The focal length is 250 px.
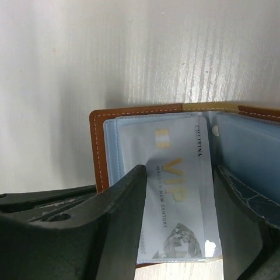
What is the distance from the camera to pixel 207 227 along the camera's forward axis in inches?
5.76

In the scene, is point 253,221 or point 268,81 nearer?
point 253,221

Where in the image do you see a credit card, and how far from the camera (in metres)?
[179, 204], 0.149 metres

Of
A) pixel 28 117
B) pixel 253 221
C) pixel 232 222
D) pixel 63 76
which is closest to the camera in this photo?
pixel 253 221

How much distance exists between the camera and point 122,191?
10.1cm

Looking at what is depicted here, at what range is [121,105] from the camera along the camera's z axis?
17.5 cm

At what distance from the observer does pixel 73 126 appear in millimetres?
202

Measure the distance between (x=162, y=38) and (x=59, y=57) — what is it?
0.083m

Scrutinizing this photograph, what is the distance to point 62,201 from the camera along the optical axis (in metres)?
0.159

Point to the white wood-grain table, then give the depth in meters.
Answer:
(23, 58), 0.212 meters

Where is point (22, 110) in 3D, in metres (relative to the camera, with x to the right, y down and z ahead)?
(-0.096, -0.024, 0.228)

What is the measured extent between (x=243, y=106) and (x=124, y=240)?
0.091 metres

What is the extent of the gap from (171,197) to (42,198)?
0.076 meters

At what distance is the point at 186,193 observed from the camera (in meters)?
0.146

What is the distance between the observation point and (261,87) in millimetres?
125

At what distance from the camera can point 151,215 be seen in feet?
0.515

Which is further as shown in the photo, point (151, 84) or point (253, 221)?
point (151, 84)

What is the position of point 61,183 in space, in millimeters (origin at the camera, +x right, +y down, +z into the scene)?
(-65, 37, 226)

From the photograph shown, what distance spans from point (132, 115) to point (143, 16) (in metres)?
0.059
